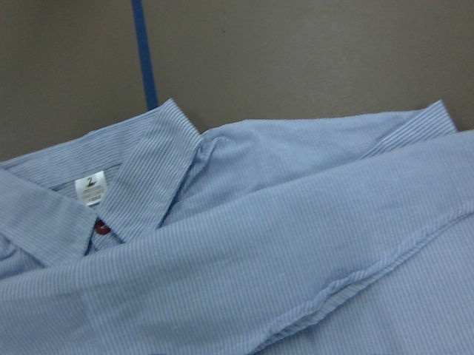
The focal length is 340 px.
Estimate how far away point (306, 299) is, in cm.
21.1
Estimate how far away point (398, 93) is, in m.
0.261
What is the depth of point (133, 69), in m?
0.297
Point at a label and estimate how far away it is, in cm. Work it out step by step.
Pixel: (91, 188)
Endpoints: (76, 193), (106, 185)
Size in the image = √((106 - 76)² + (193 - 185)²) = 31 px
Physical size ≈ 2.5 cm
Depth = focal length · physical size / size in the image = 340 · 2.5 / 31 = 27.4 cm
